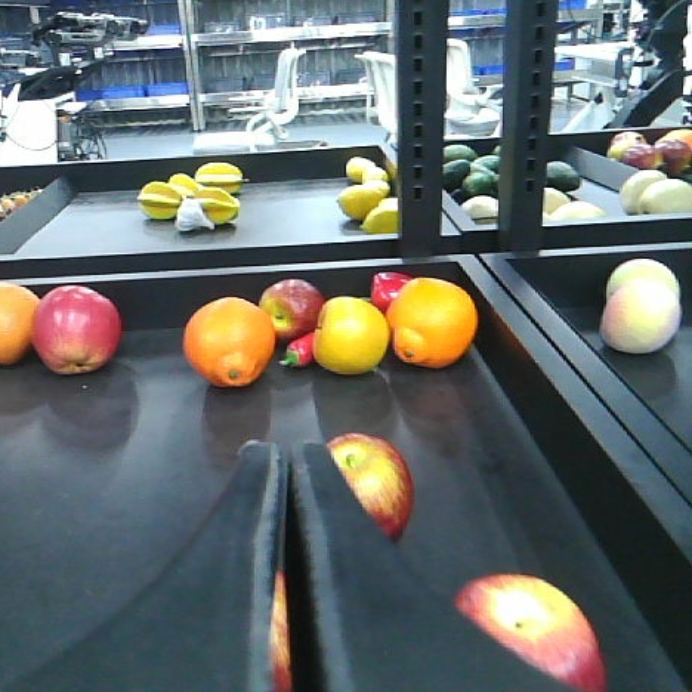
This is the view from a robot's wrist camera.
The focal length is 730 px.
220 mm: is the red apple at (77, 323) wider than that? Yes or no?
no
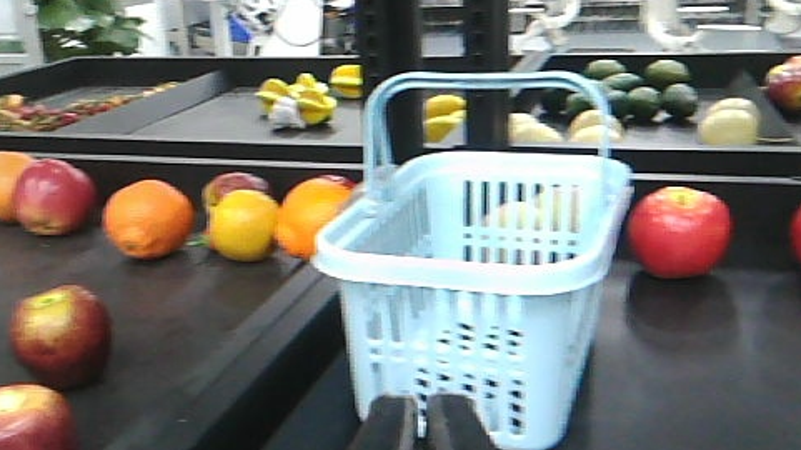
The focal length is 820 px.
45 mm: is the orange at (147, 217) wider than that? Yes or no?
yes
